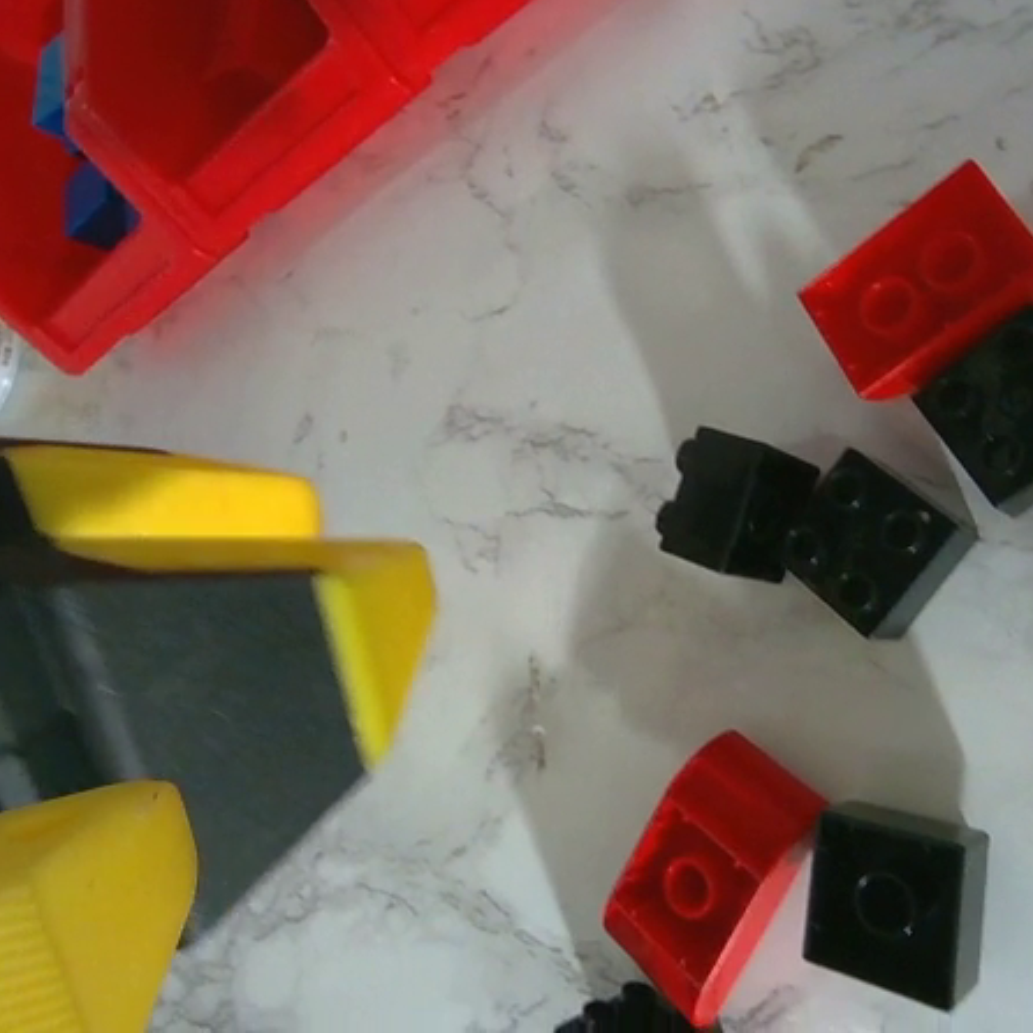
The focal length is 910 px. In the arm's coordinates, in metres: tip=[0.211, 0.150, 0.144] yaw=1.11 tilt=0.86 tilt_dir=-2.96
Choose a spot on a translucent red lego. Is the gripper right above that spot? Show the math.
Translucent red lego: at (709, 872)
Going straight down, the gripper lands at: (993, 760)
Error right in the image ~ -0.060 m
Error up in the image ~ -0.025 m
Image right, in the arm's axes = (cos(yaw), sin(yaw)) = (cos(1.11), sin(1.11)) = (0.445, 0.896)
Image up, in the arm's axes = (-sin(yaw), cos(yaw)) = (-0.896, 0.445)
Move = error right * image right + error up * image up = -0.060 * (0.445, 0.896) + (-0.025) * (-0.896, 0.445) = (-0.004, -0.065) m
New position = tip + move = (0.211, 0.150) + (-0.004, -0.065) = (0.207, 0.085) m
Distance to move = sqrt((-0.004)**2 + (-0.065)**2) = 0.065 m
Lined up (within 0.02 m)? 0.065 >= 0.02, so no
